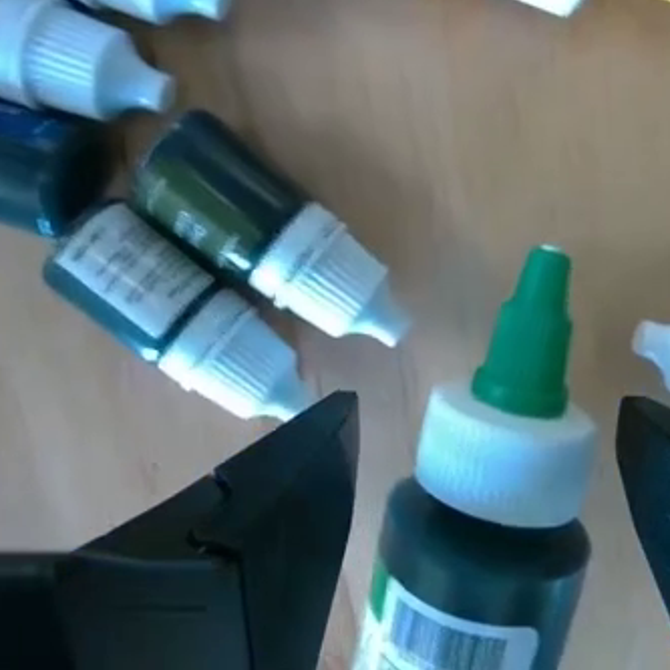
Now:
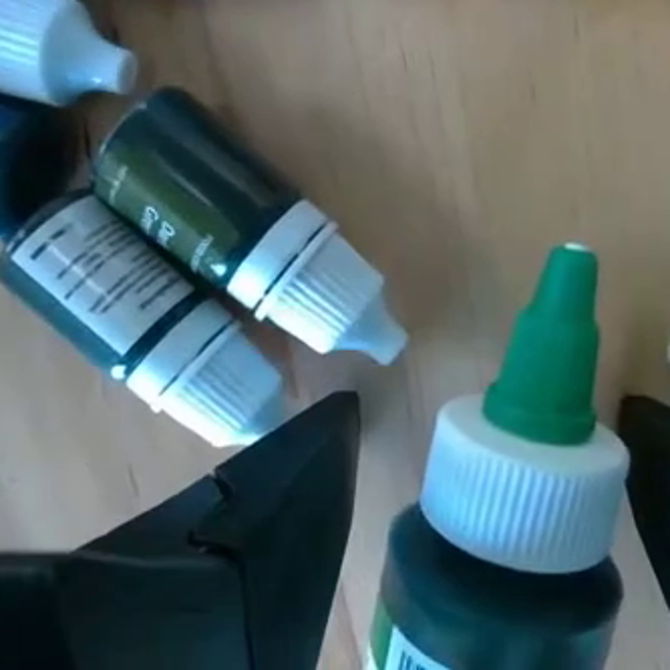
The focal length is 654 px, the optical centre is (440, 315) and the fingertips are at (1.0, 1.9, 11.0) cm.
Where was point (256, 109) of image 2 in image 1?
[275, 127]
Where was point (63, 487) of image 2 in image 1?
[91, 465]
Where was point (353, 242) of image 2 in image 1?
[360, 239]
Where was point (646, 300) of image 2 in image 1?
[615, 299]
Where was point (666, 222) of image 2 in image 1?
[631, 230]
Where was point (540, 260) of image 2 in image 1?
[520, 259]
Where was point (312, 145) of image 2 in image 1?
[324, 158]
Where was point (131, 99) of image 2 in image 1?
[166, 118]
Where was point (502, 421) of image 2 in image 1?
[487, 397]
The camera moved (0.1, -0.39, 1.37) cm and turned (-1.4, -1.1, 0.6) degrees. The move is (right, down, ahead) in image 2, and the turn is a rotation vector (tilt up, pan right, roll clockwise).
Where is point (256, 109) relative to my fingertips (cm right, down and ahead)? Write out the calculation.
Match in image 1: (275, 127)
Lens distortion: small
Without the rotation = (275, 127) rotated by (1.4, 1.1, -0.6) degrees = (285, 112)
Disparity in x = 285 − 256 = 29 px
Pixels from centre = 285 − 440 = -155 px
Depth = (focal length × move right − pixels from centre × move ahead) ÷ disparity = (654 × 0.1 − (-155) × 1.37) ÷ 29 = (65.4 − (-212.35)) ÷ 29 = 277.75 ÷ 29 = 9.6 cm
Right of the camera = (x − centre x) × depth ÷ focal length = (256 − 440) × 9.6 ÷ 654 = -2.7 cm
Down from the camera = (y − centre y) × depth ÷ focal length = (109 − 315) × 9.6 ÷ 654 = -3.0 cm
Offset = (right, down, depth) − fingertips = (-2.7, -3.0, 9.6) − (1.0, 1.9, 11.0) = (-3.7, -4.9, -1.4) cm
Between the fingers? no
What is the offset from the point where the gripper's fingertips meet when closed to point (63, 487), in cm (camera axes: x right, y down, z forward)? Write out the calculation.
Match in image 1: (91, 465)
Lens distortion: small
Without the rotation = (91, 465) rotated by (1.4, 1.1, -0.6) degrees = (110, 450)
Disparity in x = 110 − 63 = 47 px
Pixels from centre = 110 − 440 = -330 px
Depth = (focal length × move right − pixels from centre × move ahead) ÷ disparity = (654 × 0.1 − (-330) × 1.37) ÷ 47 = (65.4 − (-452.1)) ÷ 47 = 517.5 ÷ 47 = 11.0 cm
Right of the camera = (x − centre x) × depth ÷ focal length = (63 − 440) × 11.0 ÷ 654 = -6.3 cm
Down from the camera = (y − centre y) × depth ÷ focal length = (487 − 315) × 11.0 ÷ 654 = 2.9 cm
Offset = (right, down, depth) − fingertips = (-6.3, 2.9, 11.0) − (1.0, 1.9, 11.0) = (-7.3, 1.0, 0.0) cm
Between the fingers? no
